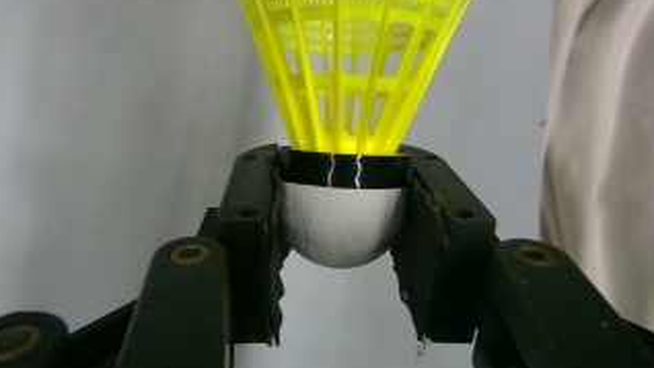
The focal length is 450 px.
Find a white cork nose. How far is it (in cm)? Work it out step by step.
Location: (340, 221)
Endpoints: (339, 268), (342, 188)
Apparent span = √((342 − 339)² + (268 − 188)²) = 80 px
Actual span ≈ 1.7 cm
Distance from the camera = focal length × actual span / apparent span = 450 × 1.7 / 80 = 9.6 cm
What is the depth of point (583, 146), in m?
0.241
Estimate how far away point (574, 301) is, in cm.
6.1
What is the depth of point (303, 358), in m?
0.192
